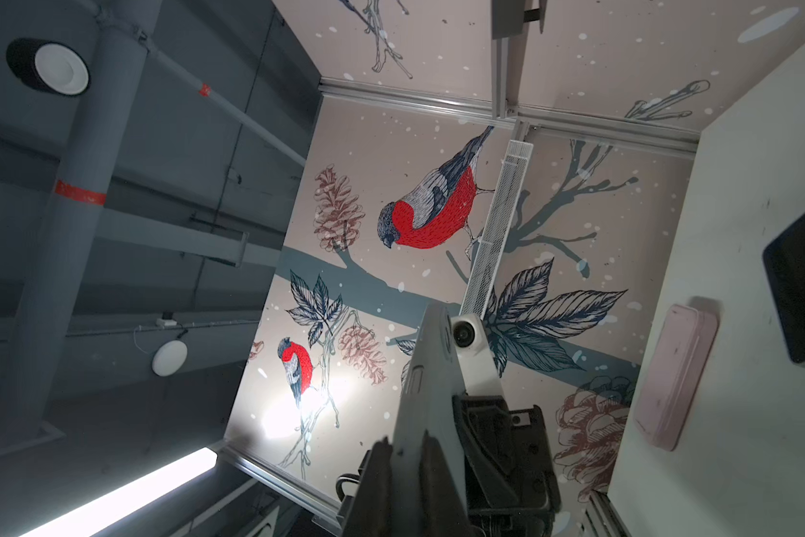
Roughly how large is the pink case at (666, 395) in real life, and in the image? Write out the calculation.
Real size ≈ 19.7 cm
Edge pixels: (650, 443), (696, 309)
Size in the image = √((696 − 650)² + (443 − 309)²) = 142 px
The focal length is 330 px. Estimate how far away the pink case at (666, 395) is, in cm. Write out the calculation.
Distance from the camera = focal length × real size ÷ size in the image = 330 × 19.7 ÷ 142 = 45.8 cm
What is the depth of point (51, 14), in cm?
174.2
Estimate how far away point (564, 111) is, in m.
0.760
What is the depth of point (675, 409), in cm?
47.1
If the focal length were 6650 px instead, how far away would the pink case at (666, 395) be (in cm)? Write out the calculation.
Distance from the camera = focal length × real size ÷ size in the image = 6650 × 19.7 ÷ 142 = 922.6 cm
